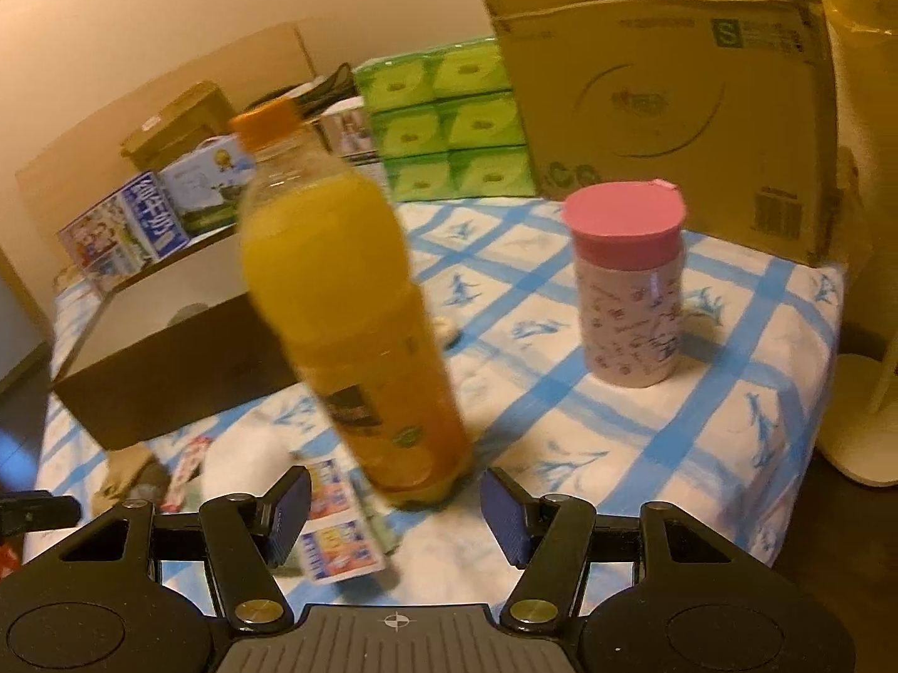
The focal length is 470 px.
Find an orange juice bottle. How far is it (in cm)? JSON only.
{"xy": [347, 339], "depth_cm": 23.1}
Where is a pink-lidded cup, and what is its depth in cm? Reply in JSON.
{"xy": [626, 288], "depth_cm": 28.4}
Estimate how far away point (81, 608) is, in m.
0.052
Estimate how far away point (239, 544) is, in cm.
8.2
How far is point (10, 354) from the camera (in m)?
2.299
